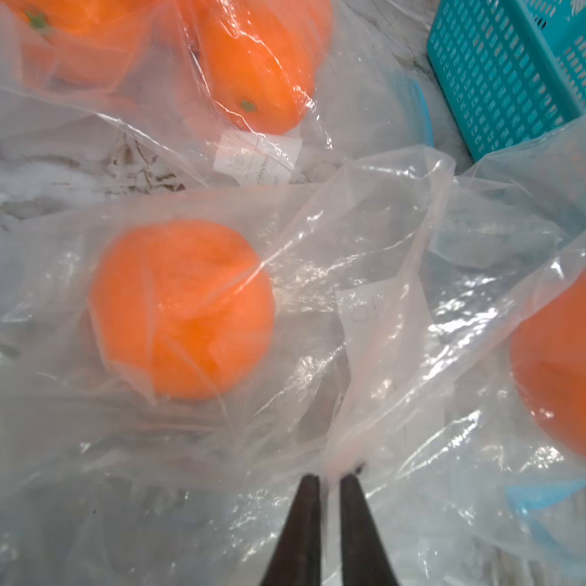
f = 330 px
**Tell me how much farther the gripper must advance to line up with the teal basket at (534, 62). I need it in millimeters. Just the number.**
260

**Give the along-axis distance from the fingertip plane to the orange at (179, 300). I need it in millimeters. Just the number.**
58

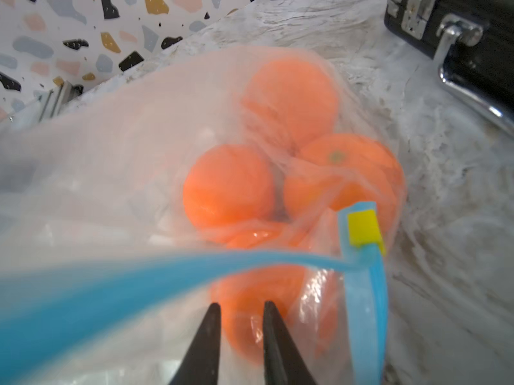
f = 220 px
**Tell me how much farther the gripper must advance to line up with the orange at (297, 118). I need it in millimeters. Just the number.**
154

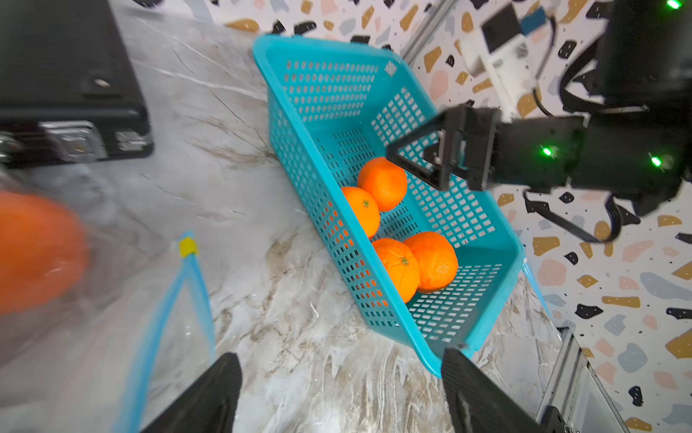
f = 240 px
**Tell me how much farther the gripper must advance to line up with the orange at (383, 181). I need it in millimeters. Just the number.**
246

